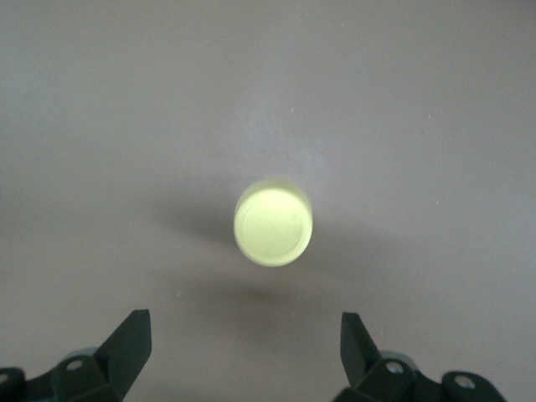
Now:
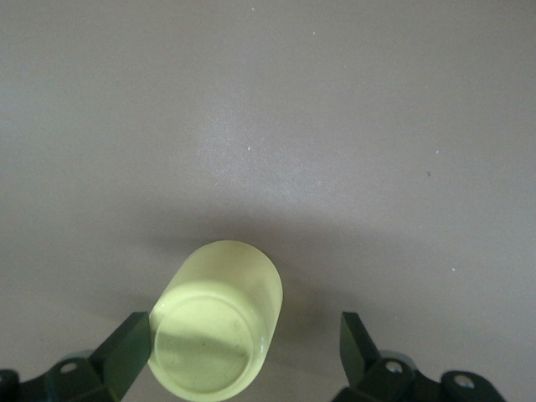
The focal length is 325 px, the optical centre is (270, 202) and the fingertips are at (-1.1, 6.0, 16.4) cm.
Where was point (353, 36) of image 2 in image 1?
[371, 28]
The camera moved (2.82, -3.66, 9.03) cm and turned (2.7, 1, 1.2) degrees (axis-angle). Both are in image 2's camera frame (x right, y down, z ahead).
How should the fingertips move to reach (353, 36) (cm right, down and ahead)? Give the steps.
Same point in image 1: (371, 28)
Lens distortion: small
With the camera's turn undone = (371, 28) rotated by (-2.7, -1, -1.2) degrees = (359, 46)
Disparity in y = 46 − 36 = 10 px
Pixels from centre = 46 − 202 = -156 px
Depth = (focal length × move down − pixels from centre × move ahead) ÷ disparity = (325 × (-3.66) − (-156) × 9.03) ÷ 10 = (-1189.5 − (-1408.68)) ÷ 10 = 219.18 ÷ 10 = 21.9 cm
Right of the camera = (x − centre x) × depth ÷ focal length = (353 − 270) × 21.9 ÷ 325 = 5.6 cm
Down from the camera = (y − centre y) × depth ÷ focal length = (36 − 202) × 21.9 ÷ 325 = -11.2 cm
From the fingertips = (right, down, depth) − fingertips = (5.6, -11.2, 21.9) − (-1.1, 6.0, 16.4) = (6.7, -17.2, 5.5) cm
Between the fingers? no
